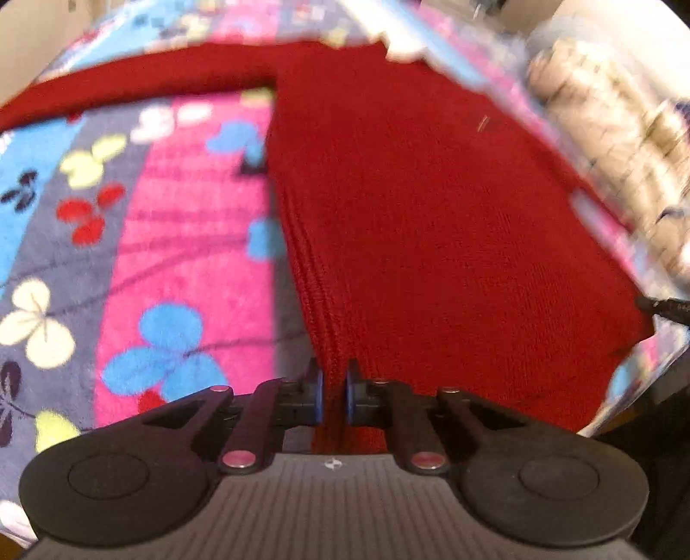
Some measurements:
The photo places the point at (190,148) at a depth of nine inches.
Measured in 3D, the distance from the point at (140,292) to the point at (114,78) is twelve inches.
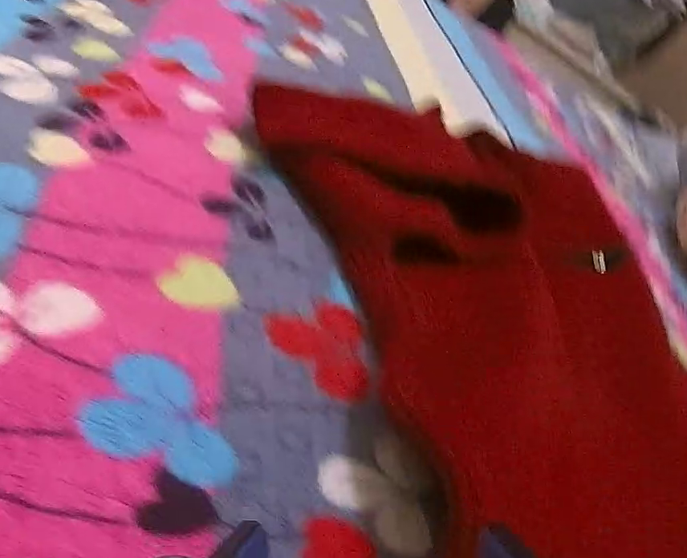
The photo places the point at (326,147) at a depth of seventeen inches.
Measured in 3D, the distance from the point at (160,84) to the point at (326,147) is six inches.
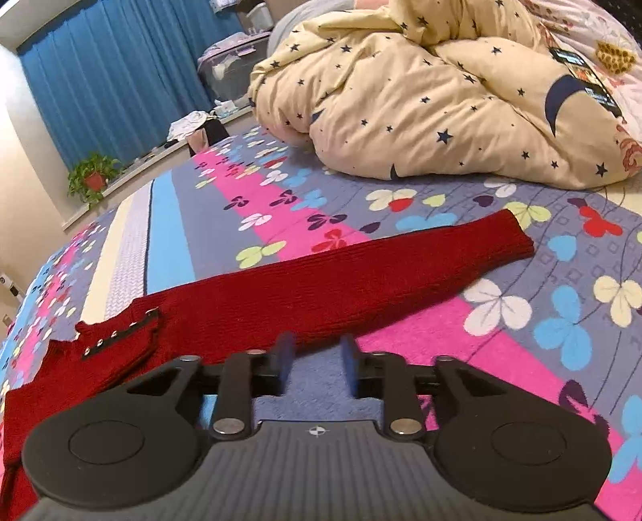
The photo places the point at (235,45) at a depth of sixty-one inches.
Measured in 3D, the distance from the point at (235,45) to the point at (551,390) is eighty-seven inches.
